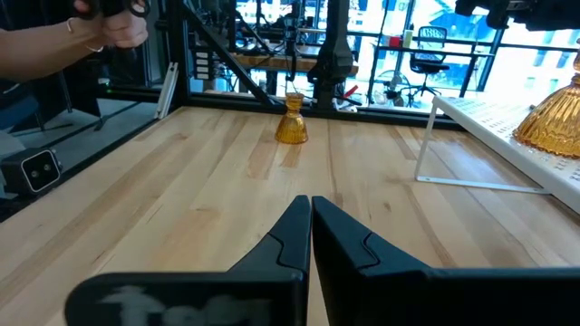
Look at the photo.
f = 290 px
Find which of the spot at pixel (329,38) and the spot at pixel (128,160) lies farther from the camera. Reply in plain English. Given the spot at pixel (329,38) and the spot at pixel (128,160), the farther one from the lens is the spot at pixel (329,38).
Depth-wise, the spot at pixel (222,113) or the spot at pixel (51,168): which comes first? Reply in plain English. Between the spot at pixel (51,168) and the spot at pixel (222,113), the nearer to the camera turns out to be the spot at pixel (51,168).
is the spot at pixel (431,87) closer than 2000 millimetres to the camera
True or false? False
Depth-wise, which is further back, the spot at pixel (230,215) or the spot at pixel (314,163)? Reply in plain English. Between the spot at pixel (230,215) and the spot at pixel (314,163), the more distant from the lens is the spot at pixel (314,163).
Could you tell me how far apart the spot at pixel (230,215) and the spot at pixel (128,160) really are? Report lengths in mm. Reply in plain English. The real-world distance between the spot at pixel (230,215) and the spot at pixel (128,160) is approximately 230 millimetres.
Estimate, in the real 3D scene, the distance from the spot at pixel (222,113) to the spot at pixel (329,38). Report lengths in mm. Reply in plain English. A straight line from the spot at pixel (222,113) to the spot at pixel (329,38) would be 308 millimetres long.
